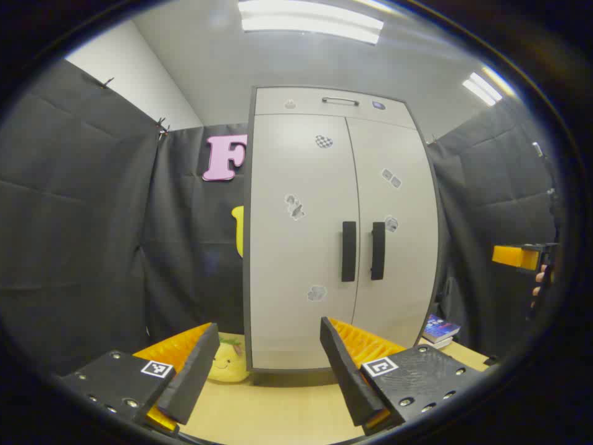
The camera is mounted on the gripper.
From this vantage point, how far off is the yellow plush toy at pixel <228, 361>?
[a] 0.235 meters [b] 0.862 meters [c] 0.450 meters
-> [c]
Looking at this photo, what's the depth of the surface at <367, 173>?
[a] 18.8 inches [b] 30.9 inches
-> [a]
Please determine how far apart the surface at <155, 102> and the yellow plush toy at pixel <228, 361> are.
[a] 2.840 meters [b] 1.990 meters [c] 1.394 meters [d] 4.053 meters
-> [b]
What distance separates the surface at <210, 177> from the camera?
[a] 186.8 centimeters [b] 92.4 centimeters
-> [b]
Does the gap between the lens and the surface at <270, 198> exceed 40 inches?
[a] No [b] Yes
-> [a]
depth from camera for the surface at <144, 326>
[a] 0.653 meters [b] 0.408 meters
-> [a]
